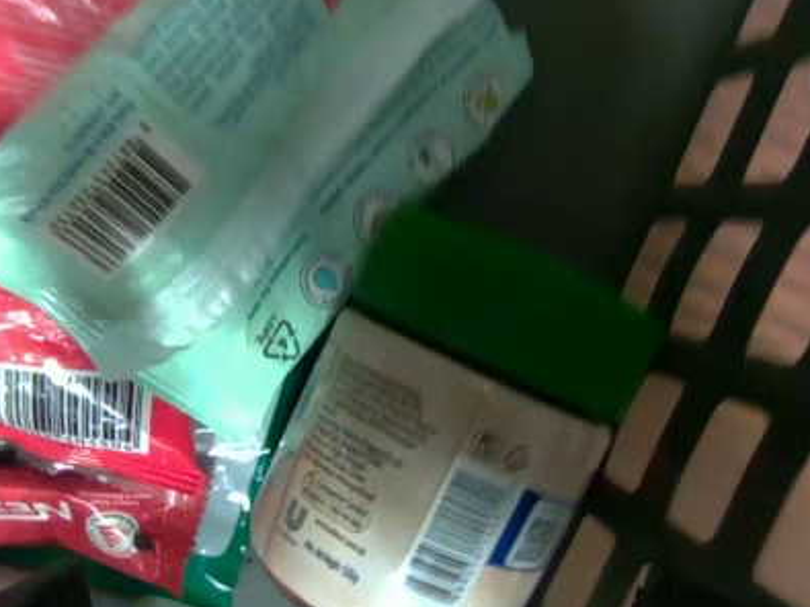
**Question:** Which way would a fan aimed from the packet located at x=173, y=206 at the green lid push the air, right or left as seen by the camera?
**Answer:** Right.

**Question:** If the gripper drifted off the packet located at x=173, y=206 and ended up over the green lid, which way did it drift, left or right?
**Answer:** Right.

